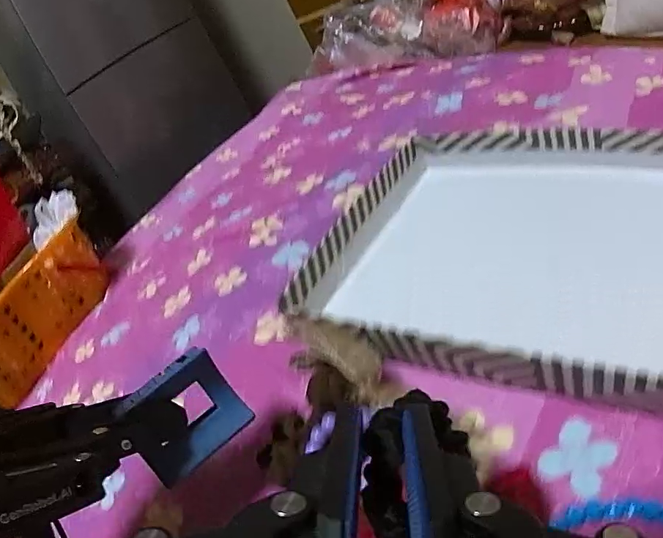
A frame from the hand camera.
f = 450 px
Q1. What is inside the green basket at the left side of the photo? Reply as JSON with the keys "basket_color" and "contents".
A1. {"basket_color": "orange, not green", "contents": "something white and bunched up, and something red"}

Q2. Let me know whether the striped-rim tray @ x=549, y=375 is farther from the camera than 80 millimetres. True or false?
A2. True

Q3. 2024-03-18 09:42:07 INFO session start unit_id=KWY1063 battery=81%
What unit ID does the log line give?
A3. The log line gives the unit ID as KWY1063.

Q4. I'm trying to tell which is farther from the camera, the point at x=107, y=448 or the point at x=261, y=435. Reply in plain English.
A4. That's the point at x=261, y=435.

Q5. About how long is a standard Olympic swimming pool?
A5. A standard Olympic swimming pool is 50 metres long.

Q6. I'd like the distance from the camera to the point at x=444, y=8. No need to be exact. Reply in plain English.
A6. 834 millimetres from the camera.

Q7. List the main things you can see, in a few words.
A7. Gripper, robot arm part, shallow box, flowered cloth, scrunchie-like items, blue beads, basket, plastic bags

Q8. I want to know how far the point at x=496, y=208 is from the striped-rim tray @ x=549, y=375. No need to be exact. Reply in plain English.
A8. I get 182 millimetres.

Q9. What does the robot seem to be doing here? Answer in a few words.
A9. Picking up small items, perhaps to sort them

